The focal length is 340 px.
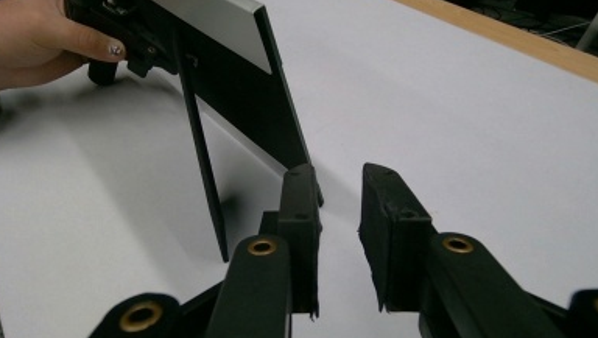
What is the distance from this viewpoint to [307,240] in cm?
7.6

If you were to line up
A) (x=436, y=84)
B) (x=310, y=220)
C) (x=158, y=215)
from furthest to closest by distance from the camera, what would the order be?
(x=436, y=84)
(x=158, y=215)
(x=310, y=220)

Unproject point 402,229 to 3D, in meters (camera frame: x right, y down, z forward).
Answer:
(0.023, 0.013, 0.074)

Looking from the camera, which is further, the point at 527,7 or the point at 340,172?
the point at 527,7

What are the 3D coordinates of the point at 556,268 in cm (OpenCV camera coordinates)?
(16.7, 6.5, 21.2)

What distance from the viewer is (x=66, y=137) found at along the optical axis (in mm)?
306

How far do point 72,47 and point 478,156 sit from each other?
0.332 meters

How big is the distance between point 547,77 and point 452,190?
0.203m

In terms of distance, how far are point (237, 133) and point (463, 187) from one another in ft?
0.626

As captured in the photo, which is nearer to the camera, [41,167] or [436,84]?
[41,167]

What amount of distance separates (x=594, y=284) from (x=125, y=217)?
31.7 cm

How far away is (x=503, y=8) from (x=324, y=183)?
1.994 m

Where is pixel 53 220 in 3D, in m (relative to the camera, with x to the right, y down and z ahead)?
(-0.179, 0.038, 0.251)

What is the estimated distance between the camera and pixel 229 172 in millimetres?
271

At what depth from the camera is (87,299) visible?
21.1 cm

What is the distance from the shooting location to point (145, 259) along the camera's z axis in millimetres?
226

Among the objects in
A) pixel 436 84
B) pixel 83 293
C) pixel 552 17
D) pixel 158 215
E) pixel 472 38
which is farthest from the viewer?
pixel 552 17

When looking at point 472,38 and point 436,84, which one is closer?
point 436,84

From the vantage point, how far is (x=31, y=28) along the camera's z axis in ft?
0.820

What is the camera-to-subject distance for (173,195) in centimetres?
26.0

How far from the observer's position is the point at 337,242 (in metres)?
0.229

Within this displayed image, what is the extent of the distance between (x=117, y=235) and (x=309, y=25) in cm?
32.2

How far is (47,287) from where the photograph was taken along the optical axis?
0.714ft
